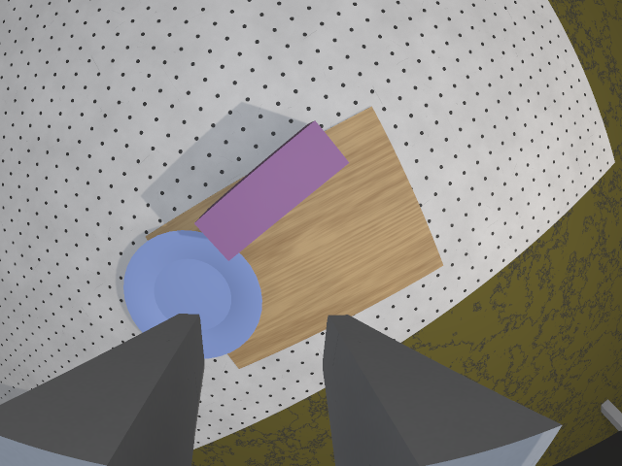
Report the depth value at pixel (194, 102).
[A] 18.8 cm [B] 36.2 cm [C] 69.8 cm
B
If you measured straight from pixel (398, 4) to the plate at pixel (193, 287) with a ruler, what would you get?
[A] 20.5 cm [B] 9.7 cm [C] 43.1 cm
C
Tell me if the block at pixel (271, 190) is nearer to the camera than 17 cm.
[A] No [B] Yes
A
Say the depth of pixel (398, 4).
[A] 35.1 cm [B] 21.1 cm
A
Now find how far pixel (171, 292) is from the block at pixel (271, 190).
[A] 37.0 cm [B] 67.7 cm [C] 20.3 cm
C
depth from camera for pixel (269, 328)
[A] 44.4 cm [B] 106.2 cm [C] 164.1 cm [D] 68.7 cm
A
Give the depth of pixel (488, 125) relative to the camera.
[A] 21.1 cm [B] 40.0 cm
B
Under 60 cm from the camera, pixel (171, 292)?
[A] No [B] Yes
B
